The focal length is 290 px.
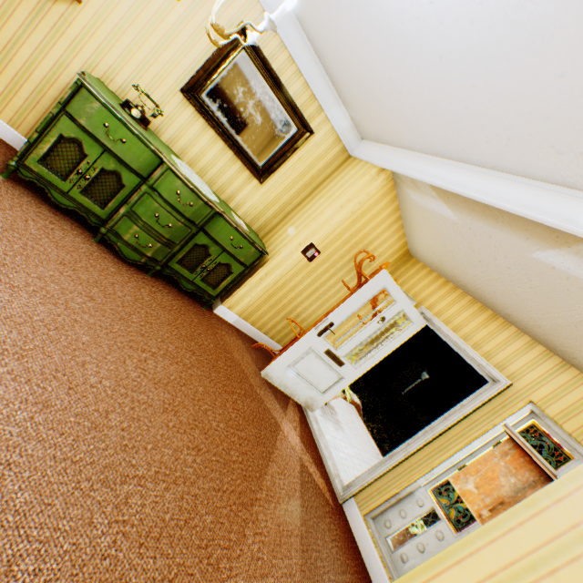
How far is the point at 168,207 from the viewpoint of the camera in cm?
310

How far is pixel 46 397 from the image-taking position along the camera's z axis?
5.49 feet

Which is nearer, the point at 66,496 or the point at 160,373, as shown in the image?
the point at 66,496

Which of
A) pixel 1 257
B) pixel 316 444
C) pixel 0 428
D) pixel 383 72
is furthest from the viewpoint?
pixel 316 444

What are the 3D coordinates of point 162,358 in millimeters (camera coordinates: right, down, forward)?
(-1189, 618, 2689)

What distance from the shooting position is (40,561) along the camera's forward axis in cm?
122

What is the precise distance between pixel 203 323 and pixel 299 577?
2.63 m

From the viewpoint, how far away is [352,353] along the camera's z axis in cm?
445

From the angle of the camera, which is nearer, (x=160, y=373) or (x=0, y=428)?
(x=0, y=428)

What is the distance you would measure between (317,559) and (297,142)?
4563mm

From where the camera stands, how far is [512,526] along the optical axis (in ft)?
4.40

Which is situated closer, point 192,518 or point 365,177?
point 192,518

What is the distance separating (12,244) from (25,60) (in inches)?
80.8

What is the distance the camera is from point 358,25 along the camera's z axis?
2463 mm

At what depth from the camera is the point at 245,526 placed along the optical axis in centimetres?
213

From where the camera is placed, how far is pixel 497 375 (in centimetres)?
311

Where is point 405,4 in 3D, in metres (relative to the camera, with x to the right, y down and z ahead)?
(0.76, -1.90, 1.93)

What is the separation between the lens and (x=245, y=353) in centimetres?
413

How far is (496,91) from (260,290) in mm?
3279

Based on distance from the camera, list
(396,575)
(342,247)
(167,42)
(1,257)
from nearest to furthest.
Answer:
(1,257) < (396,575) < (167,42) < (342,247)

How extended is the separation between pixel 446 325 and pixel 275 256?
245 centimetres

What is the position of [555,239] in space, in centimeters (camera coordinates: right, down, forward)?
(203, -40, 225)

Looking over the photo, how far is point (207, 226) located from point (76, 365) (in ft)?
6.58
